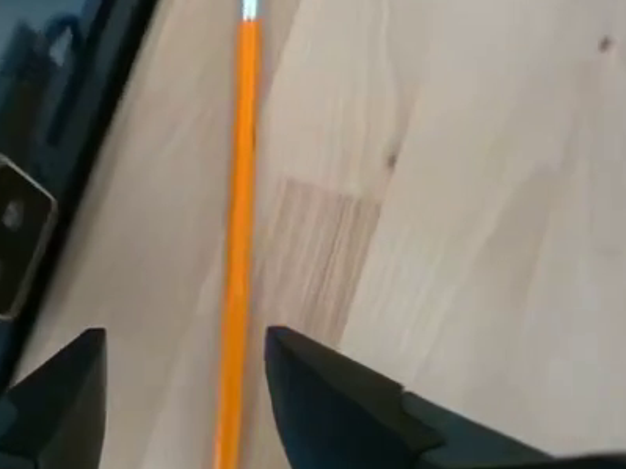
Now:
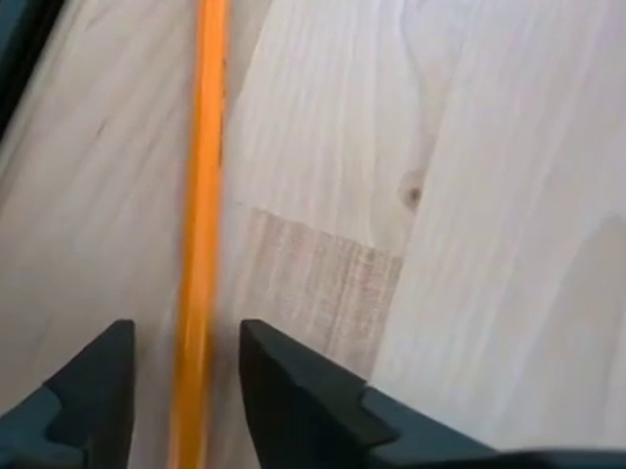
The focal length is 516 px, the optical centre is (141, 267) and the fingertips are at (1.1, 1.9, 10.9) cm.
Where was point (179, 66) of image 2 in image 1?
[224, 80]
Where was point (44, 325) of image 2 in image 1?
[141, 255]
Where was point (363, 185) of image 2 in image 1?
[355, 154]
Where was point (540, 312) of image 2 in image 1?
[479, 240]
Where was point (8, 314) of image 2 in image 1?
[117, 249]
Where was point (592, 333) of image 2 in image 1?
[516, 253]
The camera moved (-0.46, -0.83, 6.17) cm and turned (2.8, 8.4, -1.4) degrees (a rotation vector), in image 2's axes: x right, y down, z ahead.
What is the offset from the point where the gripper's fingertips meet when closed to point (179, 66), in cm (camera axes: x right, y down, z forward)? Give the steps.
In image 1: (224, 80)
Lens distortion: small
Without the rotation = (224, 80) rotated by (-2.8, -8.4, 1.4) degrees = (151, 111)
Disparity in y = 111 - 66 = 45 px
Pixels from centre = 111 - 267 = -156 px
Depth = (focal length * move down - pixels from centre * move ahead) / disparity = (516 * (-0.83) - (-156) * 6.17) / 45 = (-428.28 - (-962.52)) / 45 = 534.24 / 45 = 11.9 cm
Right of the camera = (x - centre x) * depth / focal length = (179 - 141) * 11.9 / 516 = 0.9 cm
Down from the camera = (y - centre y) * depth / focal length = (66 - 267) * 11.9 / 516 = -4.6 cm
From the fingertips = (right, down, depth) - fingertips = (0.9, -4.6, 11.9) - (1.1, 1.9, 10.9) = (-0.2, -6.5, 1.0) cm
Between the fingers? no
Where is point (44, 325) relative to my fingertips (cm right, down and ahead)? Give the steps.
In image 1: (141, 255)
Lens distortion: small
Without the rotation = (141, 255) rotated by (-2.8, -8.4, 1.4) degrees = (65, 279)
Disparity in y = 279 - 325 = -46 px
Pixels from centre = 279 - 267 = 12 px
Depth = (focal length * move down - pixels from centre * move ahead) / disparity = (516 * (-0.83) - 12 * 6.17) / (-46) = (-428.28 - 74.04) / (-46) = -502.32 / (-46) = 10.9 cm
Right of the camera = (x - centre x) * depth / focal length = (44 - 141) * 10.9 / 516 = -2.0 cm
Down from the camera = (y - centre y) * depth / focal length = (325 - 267) * 10.9 / 516 = 1.2 cm
From the fingertips = (right, down, depth) - fingertips = (-2.0, 1.2, 10.9) - (1.1, 1.9, 10.9) = (-3.1, -0.7, 0.0) cm
Between the fingers? maybe
